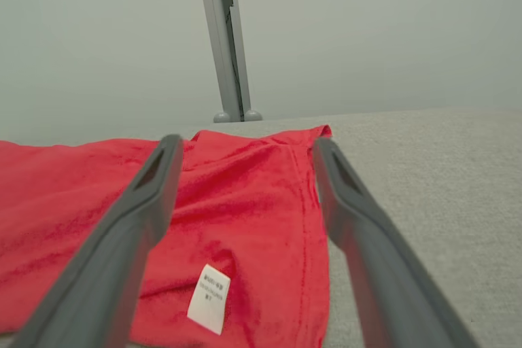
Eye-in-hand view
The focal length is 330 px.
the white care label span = 3.1 centimeters
